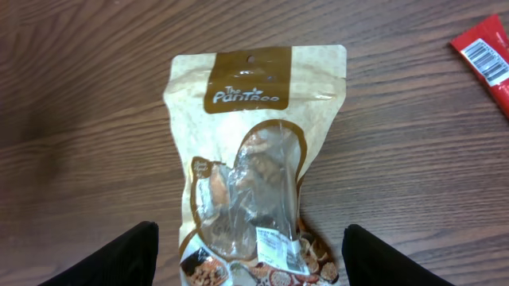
**Question:** move needed by the fingertips to reach the white barcode sticker at (483,56), gripper frame
a) 16.2 centimetres to the left / 5.1 centimetres down / 11.9 centimetres forward
b) 16.2 centimetres to the right / 5.1 centimetres down / 11.9 centimetres forward
c) 16.2 centimetres to the left / 5.1 centimetres up / 11.9 centimetres forward
d) 16.2 centimetres to the right / 5.1 centimetres up / 11.9 centimetres forward
**Answer:** d) 16.2 centimetres to the right / 5.1 centimetres up / 11.9 centimetres forward

